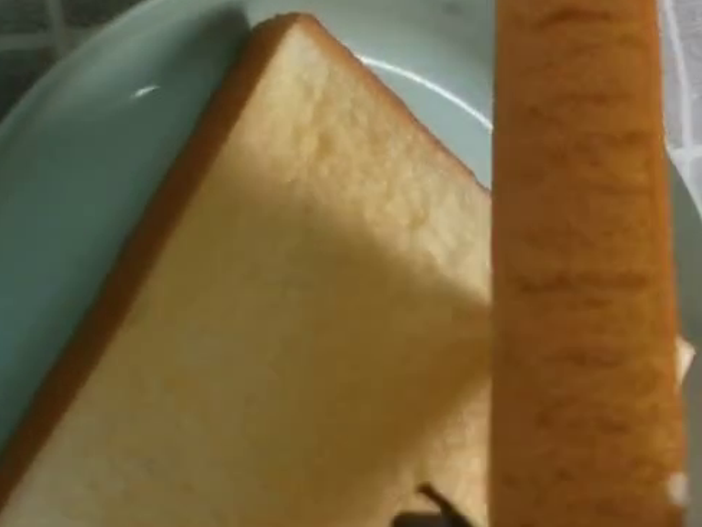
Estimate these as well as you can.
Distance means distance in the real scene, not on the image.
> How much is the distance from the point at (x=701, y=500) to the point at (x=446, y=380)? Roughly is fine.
10 cm
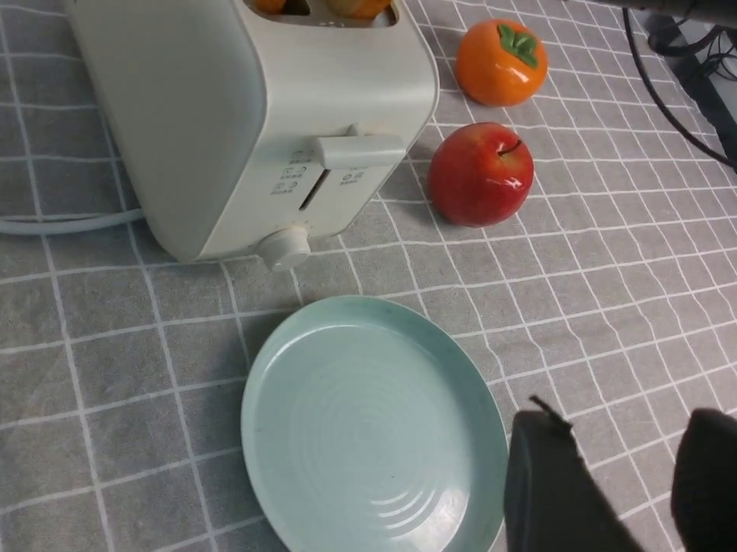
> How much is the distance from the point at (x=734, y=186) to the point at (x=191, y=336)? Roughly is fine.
72 cm
